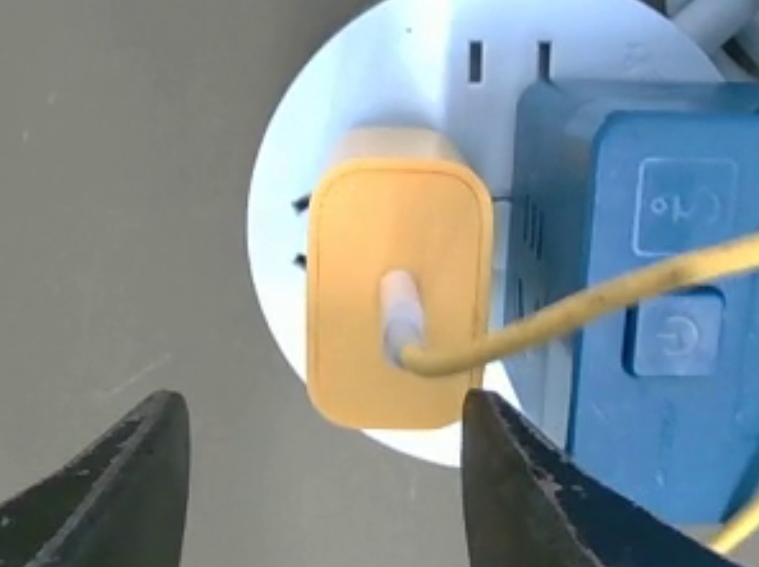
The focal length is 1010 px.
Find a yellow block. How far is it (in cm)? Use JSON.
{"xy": [397, 203], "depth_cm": 14.9}
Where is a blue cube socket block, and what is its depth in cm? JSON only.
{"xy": [683, 399], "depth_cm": 14.0}
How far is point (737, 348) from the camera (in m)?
0.136
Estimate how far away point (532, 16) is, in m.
0.183
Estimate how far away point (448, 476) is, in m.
0.241
